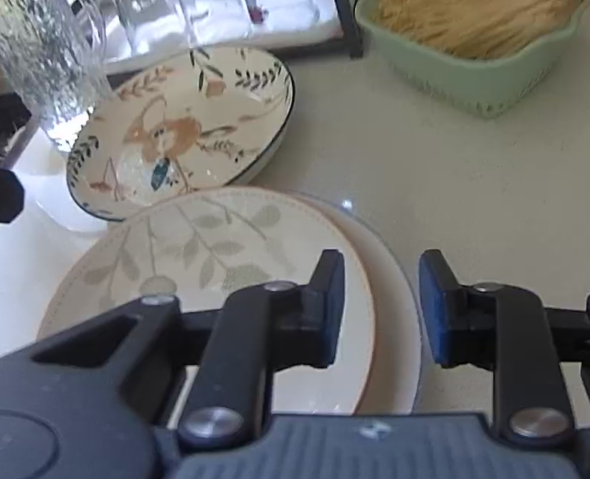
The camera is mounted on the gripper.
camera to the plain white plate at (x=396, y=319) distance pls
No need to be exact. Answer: 24 cm.
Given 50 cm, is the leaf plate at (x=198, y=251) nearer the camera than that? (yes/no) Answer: Yes.
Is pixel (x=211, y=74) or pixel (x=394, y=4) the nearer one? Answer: Pixel (x=394, y=4).
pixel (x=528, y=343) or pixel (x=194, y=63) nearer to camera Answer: Pixel (x=528, y=343).
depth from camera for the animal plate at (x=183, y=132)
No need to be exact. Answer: 41 cm.
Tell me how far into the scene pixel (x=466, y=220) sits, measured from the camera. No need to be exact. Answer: 30 cm.
